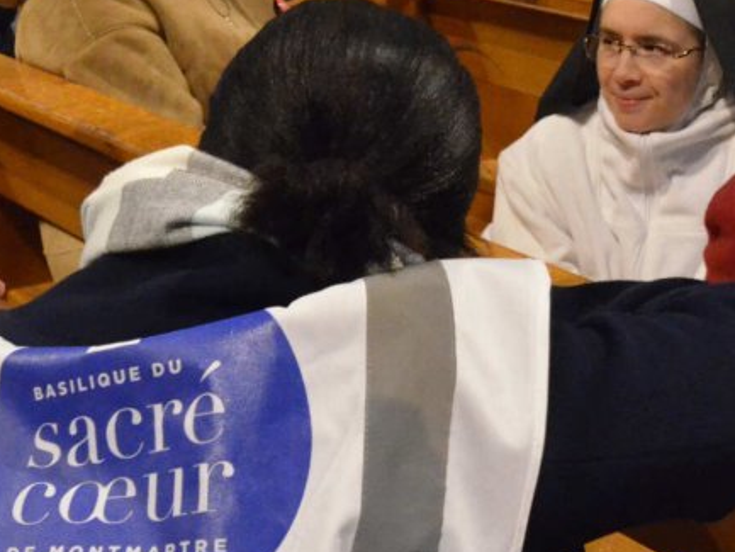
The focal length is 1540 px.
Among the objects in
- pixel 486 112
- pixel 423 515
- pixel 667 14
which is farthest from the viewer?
pixel 486 112

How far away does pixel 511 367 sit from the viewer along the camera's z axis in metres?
1.14

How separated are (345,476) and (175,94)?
1797mm

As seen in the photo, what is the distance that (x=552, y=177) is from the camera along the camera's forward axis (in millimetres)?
2647

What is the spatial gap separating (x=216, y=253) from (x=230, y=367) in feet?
0.42

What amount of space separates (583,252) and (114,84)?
0.90 metres

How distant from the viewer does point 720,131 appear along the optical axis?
2.51m

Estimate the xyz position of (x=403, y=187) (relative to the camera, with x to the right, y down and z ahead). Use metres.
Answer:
(0.03, -0.07, 1.25)

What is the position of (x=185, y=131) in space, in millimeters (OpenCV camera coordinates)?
(-276, -219, 2321)

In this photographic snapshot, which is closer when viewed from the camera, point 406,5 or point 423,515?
point 423,515

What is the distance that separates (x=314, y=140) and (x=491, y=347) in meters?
0.23

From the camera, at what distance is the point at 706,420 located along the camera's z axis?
3.95ft

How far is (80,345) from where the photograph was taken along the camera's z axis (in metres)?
1.23

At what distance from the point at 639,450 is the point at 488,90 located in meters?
2.66

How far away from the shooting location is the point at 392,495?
1.11m

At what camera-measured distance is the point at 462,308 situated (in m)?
1.16

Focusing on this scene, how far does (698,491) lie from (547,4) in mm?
2818

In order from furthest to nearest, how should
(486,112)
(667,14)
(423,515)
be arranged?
1. (486,112)
2. (667,14)
3. (423,515)

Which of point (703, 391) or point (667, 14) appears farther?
point (667, 14)

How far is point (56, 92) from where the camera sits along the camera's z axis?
2.54m

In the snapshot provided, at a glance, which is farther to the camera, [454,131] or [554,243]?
[554,243]

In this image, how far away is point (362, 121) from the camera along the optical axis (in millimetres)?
1225

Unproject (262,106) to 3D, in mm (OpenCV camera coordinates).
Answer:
(-87, -139, 1258)
